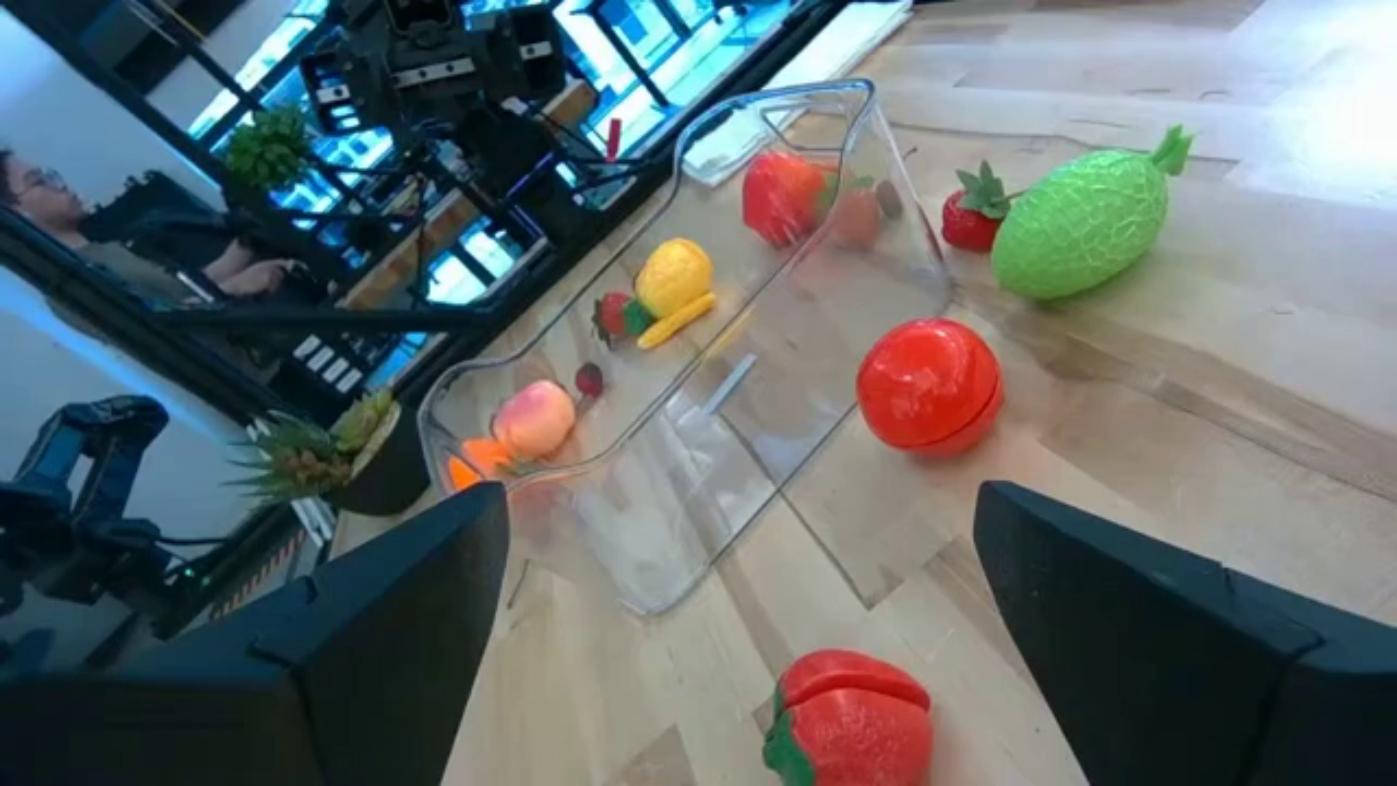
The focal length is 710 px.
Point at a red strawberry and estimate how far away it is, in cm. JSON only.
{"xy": [976, 206], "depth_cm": 33.0}
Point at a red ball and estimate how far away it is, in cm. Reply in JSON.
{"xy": [928, 370], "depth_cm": 26.2}
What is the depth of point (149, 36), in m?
3.38
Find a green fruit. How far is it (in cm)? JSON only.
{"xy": [1083, 221], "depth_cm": 26.3}
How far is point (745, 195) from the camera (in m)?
0.48
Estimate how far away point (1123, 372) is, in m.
0.26
